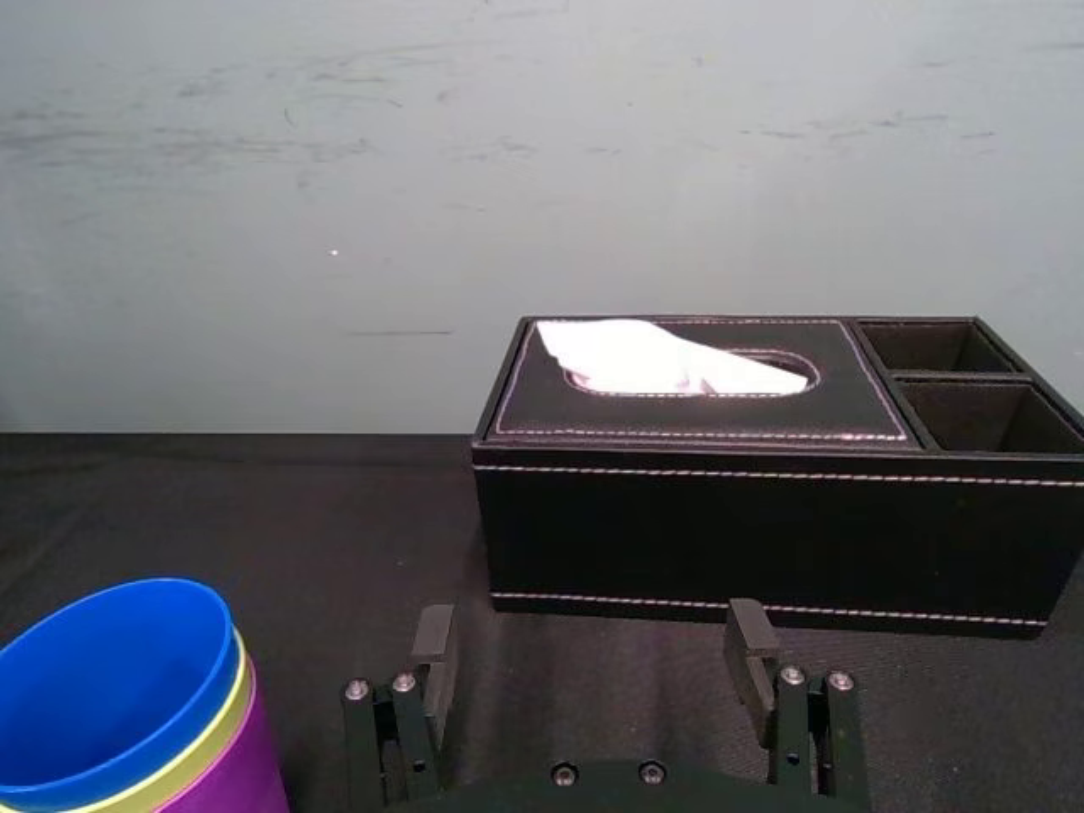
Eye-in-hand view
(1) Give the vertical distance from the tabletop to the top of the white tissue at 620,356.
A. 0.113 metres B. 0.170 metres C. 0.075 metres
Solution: A
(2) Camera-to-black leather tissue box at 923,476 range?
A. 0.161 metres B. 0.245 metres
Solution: B
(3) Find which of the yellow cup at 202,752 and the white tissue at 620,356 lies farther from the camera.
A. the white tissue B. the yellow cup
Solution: A
